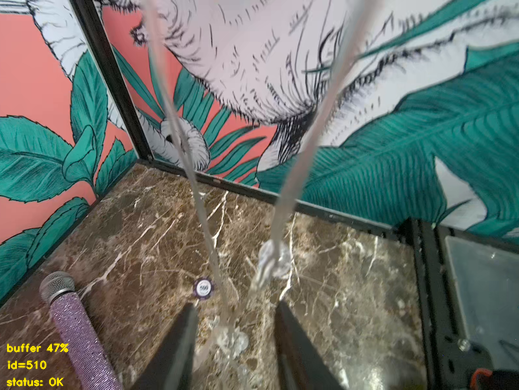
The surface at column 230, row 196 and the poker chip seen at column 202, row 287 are 8 inches apart.
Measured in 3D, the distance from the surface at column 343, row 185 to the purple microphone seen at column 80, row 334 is 22 inches.
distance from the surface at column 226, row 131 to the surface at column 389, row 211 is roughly 16 inches
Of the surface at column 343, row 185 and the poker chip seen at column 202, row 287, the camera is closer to the poker chip seen at column 202, row 287.
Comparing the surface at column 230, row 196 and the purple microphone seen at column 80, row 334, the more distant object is the surface at column 230, row 196.
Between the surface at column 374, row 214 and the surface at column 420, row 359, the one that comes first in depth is the surface at column 420, row 359.
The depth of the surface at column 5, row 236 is 15 inches.
